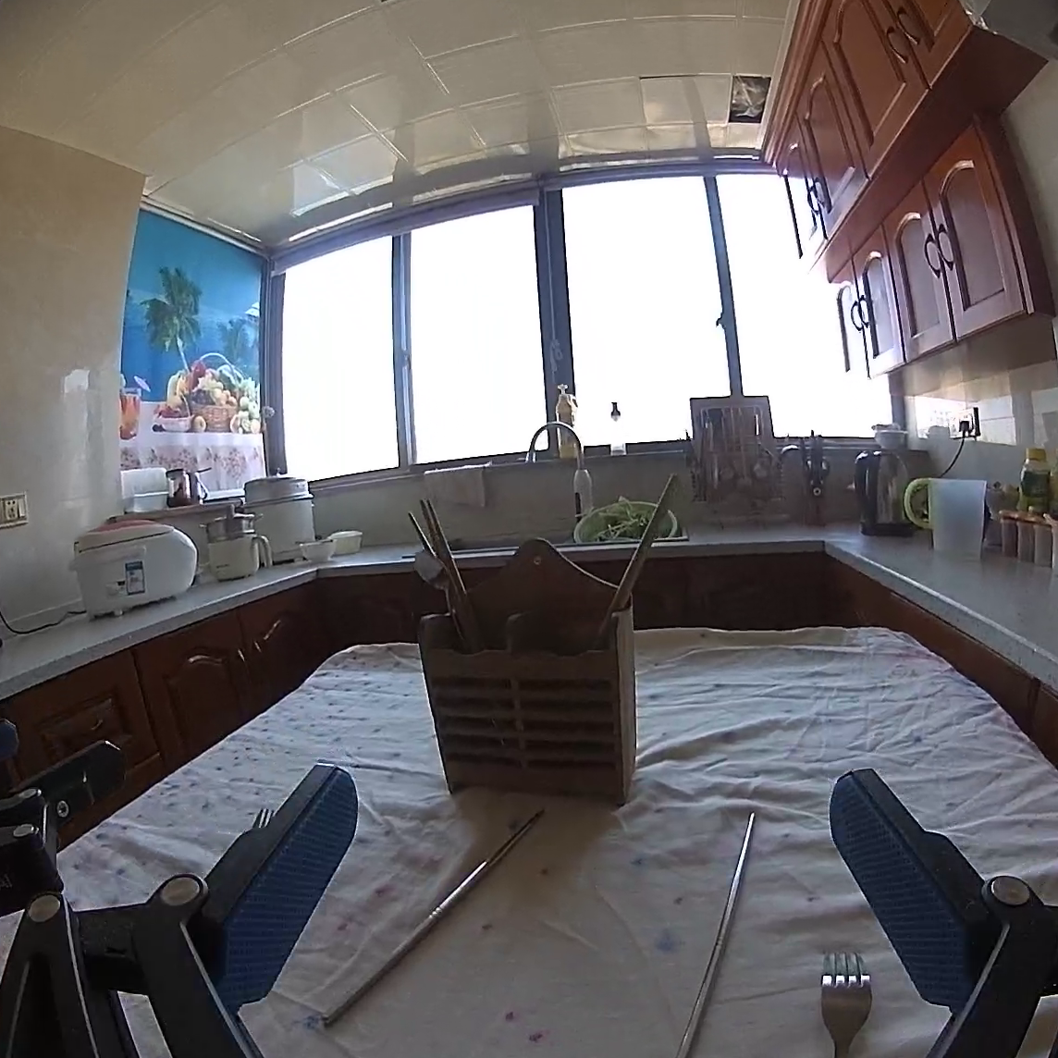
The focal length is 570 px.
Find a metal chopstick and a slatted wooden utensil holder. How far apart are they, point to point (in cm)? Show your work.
Metal chopstick: at (704, 994), depth: about 21.3 cm
Slatted wooden utensil holder: at (523, 719), depth: about 39.5 cm
Difference in the image plane: about 13.9 cm
Depth difference = 39.5 - 21.3 = 18.2 cm
Distance = sqrt(difference in the image plane^2 + depth difference^2) = sqrt(13.9^2 + 18.2^2) = 22.9 cm
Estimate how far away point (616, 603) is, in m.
0.407
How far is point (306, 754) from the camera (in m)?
0.482
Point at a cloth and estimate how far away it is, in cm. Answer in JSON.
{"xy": [523, 1039], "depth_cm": 19.5}
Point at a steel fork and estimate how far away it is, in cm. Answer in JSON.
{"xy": [842, 986], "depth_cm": 19.2}
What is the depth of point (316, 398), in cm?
221.9
